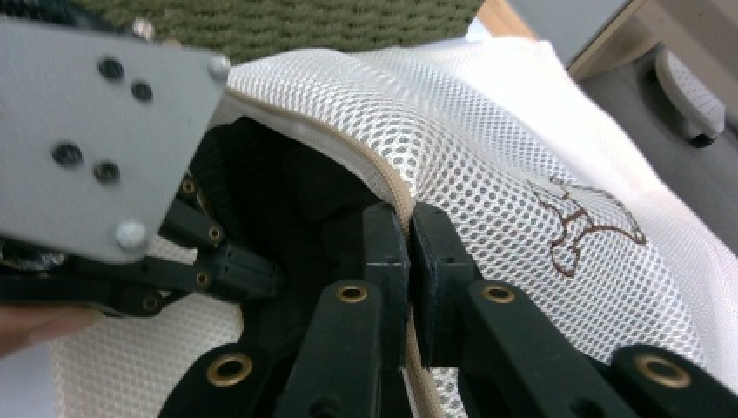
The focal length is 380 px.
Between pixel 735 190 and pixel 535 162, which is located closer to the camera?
pixel 535 162

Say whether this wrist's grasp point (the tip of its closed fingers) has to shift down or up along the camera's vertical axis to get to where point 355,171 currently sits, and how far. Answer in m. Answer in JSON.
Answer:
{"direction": "up", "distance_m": 0.020}

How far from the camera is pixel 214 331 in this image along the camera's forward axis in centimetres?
18.5

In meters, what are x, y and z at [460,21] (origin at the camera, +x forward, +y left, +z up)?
(0.338, -0.083, 0.168)

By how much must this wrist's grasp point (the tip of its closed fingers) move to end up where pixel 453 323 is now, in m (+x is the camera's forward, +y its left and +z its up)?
(-0.034, -0.009, -0.017)

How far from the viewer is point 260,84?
16.7 centimetres

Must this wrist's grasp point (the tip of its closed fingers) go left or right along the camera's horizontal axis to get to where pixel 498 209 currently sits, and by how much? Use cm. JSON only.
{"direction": "right", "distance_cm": 4.4}

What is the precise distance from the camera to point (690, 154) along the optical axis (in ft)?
4.714

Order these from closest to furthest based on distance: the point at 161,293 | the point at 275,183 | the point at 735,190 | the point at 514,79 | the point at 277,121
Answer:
the point at 161,293 → the point at 277,121 → the point at 275,183 → the point at 514,79 → the point at 735,190

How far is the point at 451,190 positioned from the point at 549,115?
0.250m

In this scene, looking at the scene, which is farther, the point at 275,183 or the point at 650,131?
the point at 650,131

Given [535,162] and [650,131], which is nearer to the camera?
[535,162]

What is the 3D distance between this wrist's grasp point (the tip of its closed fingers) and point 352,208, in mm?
64

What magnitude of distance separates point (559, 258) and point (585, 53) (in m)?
1.411

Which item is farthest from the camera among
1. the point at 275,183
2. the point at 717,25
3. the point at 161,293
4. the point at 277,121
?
the point at 717,25

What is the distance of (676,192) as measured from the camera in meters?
1.320

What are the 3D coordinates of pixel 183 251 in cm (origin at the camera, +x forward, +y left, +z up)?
(19.1, 9.3, -2.2)

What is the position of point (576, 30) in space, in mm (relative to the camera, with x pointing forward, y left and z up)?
(1268, -705, 602)

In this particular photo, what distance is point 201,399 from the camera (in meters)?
0.050

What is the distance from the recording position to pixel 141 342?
0.575ft

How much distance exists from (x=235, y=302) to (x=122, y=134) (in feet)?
0.355

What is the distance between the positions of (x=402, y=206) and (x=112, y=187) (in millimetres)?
72

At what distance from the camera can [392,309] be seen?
8.0 cm

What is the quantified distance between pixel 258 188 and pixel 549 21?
4.862 ft

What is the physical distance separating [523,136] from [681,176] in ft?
5.030

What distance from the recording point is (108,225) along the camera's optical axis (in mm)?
82

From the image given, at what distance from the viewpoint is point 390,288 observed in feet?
0.260
